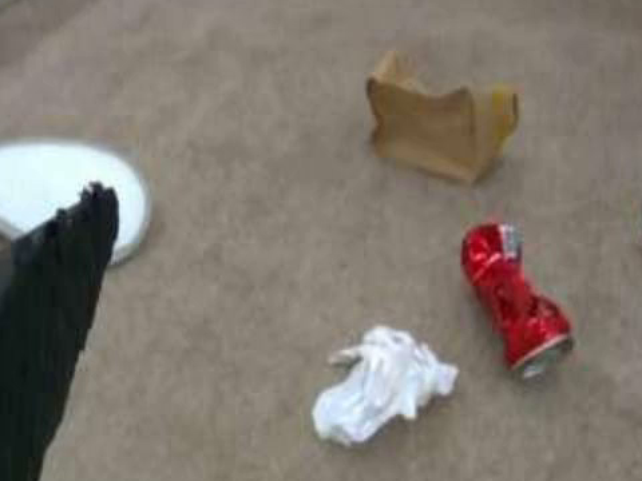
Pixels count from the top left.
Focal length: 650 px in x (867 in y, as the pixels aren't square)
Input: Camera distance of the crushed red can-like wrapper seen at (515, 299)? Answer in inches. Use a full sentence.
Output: The depth of the crushed red can-like wrapper seen at (515, 299) is 21.1 inches.
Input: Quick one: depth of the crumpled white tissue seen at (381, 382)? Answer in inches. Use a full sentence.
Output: The depth of the crumpled white tissue seen at (381, 382) is 20.2 inches.
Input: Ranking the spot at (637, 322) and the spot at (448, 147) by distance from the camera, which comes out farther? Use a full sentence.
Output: From the camera's viewpoint, the farther of the spot at (637, 322) and the spot at (448, 147) is the spot at (448, 147).
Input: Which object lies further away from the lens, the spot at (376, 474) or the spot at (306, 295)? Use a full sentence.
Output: For the spot at (376, 474) versus the spot at (306, 295), the deeper object is the spot at (306, 295).
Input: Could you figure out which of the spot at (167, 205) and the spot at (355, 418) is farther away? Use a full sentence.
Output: Out of the spot at (167, 205) and the spot at (355, 418), the one further from the camera is the spot at (167, 205).
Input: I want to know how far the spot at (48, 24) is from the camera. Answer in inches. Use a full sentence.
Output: The camera is separated from the spot at (48, 24) by 43.0 inches.
